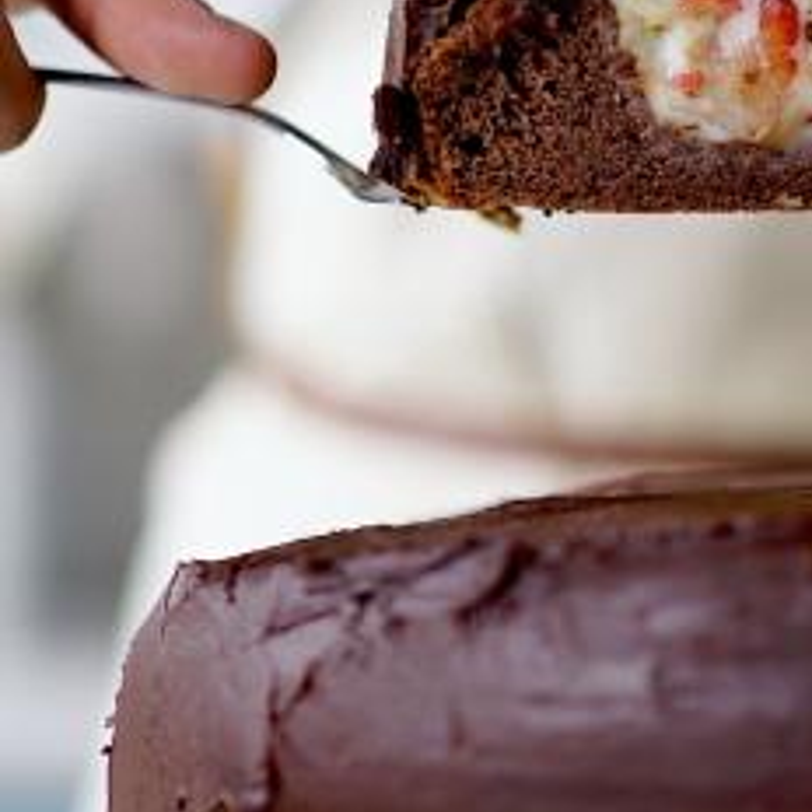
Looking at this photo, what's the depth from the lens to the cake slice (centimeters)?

77.5 cm

